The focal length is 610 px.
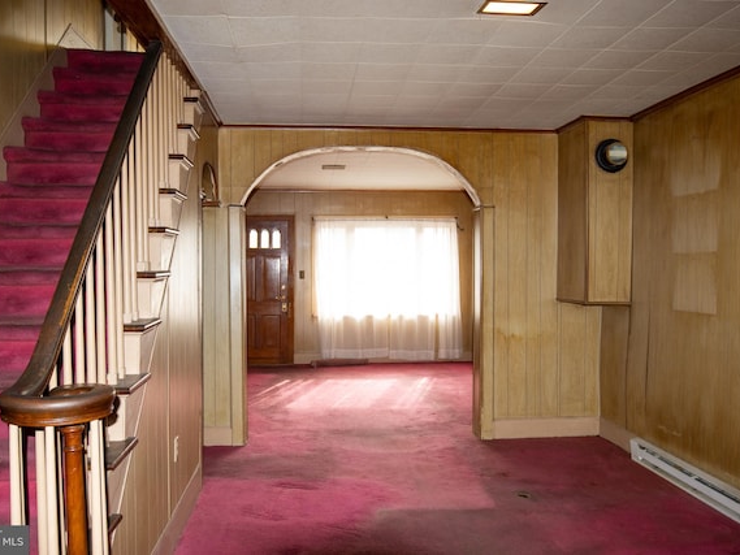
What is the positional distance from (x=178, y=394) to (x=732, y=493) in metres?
3.29

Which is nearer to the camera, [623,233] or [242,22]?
[242,22]

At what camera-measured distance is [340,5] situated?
270cm

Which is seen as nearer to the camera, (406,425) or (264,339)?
(406,425)

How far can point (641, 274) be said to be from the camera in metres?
4.72

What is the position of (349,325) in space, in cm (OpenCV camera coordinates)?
(-32, 73, 917)

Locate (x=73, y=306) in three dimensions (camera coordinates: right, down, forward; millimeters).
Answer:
(-855, 82, 1729)

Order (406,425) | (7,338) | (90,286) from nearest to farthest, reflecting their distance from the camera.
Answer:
(90,286) → (7,338) → (406,425)

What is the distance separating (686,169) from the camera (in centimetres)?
419

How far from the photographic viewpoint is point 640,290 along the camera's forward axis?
4741 millimetres

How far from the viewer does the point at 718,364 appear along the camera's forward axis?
3.85 meters

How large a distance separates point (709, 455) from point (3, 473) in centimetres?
393

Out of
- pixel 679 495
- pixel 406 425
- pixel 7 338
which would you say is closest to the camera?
pixel 7 338

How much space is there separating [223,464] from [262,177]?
230 centimetres

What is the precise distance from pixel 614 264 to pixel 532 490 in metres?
1.91

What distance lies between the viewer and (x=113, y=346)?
211cm

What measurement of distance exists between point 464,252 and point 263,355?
11.3 feet

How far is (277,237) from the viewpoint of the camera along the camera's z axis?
9.16 m

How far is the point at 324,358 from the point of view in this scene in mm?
9095

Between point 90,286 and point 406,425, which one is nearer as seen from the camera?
point 90,286

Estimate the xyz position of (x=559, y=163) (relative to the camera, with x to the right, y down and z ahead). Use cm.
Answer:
(162, -98, 523)

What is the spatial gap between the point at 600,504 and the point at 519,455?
1.00 meters

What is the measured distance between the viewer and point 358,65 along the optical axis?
3.51 meters
